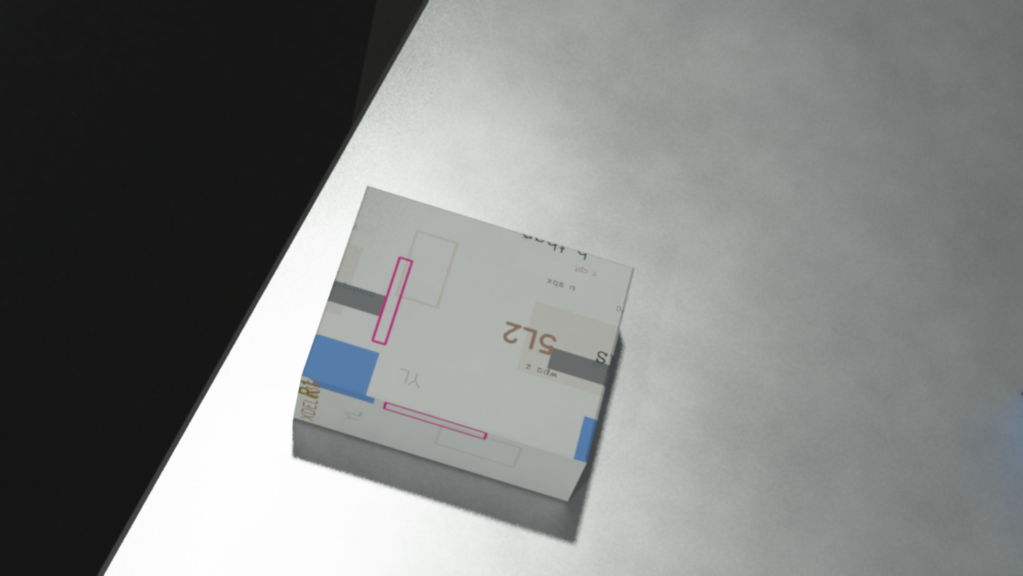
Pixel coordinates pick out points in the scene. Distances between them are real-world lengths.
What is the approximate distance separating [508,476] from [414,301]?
5.7 centimetres

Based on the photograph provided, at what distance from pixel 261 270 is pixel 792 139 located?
62.2cm

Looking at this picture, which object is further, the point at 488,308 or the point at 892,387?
the point at 892,387

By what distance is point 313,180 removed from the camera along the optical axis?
4.164 feet

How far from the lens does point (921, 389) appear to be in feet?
2.020

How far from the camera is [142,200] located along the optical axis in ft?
2.841

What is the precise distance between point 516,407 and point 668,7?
185mm

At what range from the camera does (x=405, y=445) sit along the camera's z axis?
0.568m

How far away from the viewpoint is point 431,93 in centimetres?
63.9

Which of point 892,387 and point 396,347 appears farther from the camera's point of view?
point 892,387

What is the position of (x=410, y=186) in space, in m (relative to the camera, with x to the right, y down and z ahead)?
(-0.032, -0.032, 0.619)

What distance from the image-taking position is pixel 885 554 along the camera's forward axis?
0.583m

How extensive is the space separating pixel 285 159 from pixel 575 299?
59.4cm

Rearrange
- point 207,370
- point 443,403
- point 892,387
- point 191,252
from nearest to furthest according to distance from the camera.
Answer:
point 443,403 < point 892,387 < point 191,252 < point 207,370

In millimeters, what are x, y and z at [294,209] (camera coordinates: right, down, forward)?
(-136, -49, 1250)

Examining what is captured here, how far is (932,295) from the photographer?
0.635m

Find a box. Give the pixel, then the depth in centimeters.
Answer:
[465,343], 56.3 centimeters

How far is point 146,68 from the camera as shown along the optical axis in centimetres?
78.2
